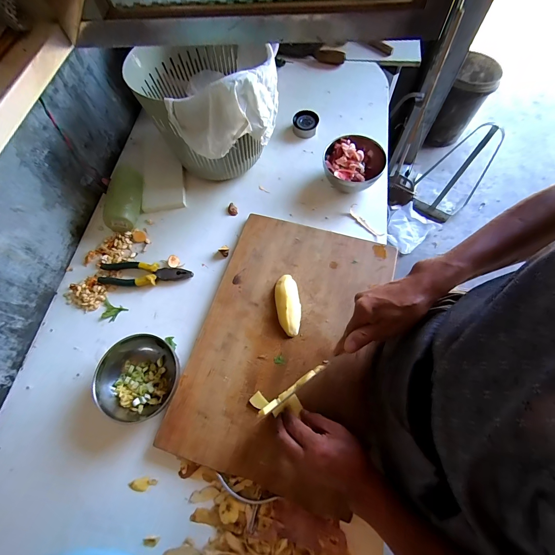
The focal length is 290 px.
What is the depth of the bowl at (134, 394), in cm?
51.7
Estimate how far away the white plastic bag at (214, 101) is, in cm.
54.2
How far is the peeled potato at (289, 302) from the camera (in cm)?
55.8
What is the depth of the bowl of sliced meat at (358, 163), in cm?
67.2
